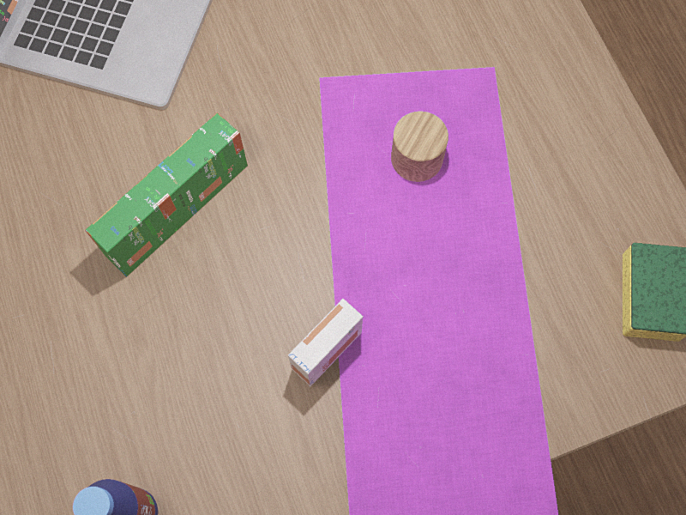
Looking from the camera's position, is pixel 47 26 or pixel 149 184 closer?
pixel 149 184

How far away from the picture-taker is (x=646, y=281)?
35.38 inches

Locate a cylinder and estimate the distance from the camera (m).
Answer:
[418,146], 0.923 m

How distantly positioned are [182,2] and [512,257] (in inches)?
19.25

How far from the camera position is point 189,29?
1.023m

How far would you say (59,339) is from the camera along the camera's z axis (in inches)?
36.05

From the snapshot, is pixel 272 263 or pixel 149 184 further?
pixel 272 263

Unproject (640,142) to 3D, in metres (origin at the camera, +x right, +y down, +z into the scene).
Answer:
(0.337, -0.130, 0.989)

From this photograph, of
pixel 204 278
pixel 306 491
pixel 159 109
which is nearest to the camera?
pixel 306 491

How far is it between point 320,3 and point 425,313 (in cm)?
40.1

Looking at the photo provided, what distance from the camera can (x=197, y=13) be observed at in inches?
40.56

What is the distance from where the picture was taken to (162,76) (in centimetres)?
100.3

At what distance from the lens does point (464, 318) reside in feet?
3.023

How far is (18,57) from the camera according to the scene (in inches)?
39.80

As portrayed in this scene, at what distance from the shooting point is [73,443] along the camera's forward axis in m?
0.881

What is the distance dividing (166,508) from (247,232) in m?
0.298

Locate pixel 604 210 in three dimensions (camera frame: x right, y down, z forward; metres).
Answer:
(0.289, -0.052, 0.963)

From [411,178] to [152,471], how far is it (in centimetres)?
41.2
